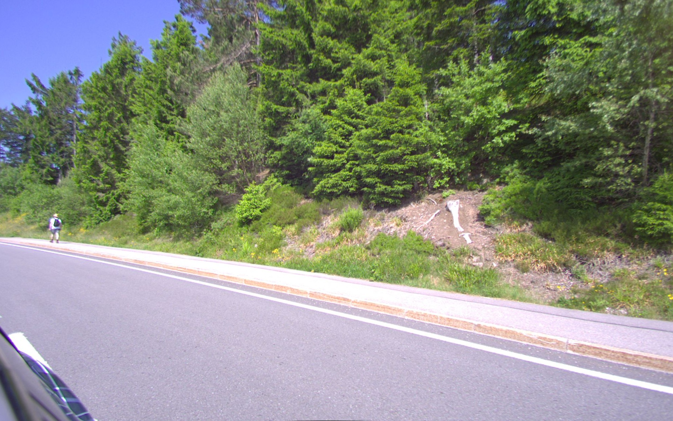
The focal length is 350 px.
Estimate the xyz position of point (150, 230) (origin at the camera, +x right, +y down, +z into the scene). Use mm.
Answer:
(-10335, 1192, 19972)

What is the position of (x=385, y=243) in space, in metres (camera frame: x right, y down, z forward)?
(1.47, 0.89, 9.46)

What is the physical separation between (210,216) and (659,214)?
50.4ft

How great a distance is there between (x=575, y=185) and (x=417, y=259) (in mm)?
3964

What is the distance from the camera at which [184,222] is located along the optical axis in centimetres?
1819

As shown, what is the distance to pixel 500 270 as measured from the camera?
24.0 feet

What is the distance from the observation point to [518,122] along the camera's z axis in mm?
9763

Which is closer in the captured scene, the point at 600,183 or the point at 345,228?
the point at 600,183

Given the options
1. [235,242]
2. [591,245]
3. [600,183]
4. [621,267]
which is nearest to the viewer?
[621,267]

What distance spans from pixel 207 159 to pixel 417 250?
12.6m

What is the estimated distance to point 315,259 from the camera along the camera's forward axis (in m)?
10.2

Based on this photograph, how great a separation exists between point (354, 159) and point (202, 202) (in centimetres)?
728

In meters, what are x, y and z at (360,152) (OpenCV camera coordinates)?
(0.93, -1.77, 11.27)

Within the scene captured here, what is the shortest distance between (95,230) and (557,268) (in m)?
29.5

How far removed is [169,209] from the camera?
53.4 feet

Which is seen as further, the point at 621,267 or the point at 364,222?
the point at 364,222

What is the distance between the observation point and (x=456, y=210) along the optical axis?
9.60 meters

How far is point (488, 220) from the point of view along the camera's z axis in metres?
9.12

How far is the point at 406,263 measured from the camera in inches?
325

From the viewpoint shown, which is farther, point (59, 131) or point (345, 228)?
point (59, 131)

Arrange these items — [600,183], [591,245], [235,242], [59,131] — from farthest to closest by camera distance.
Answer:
[59,131] → [235,242] → [600,183] → [591,245]

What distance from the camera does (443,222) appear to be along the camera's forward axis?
9555 millimetres

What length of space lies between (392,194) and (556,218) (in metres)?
4.35
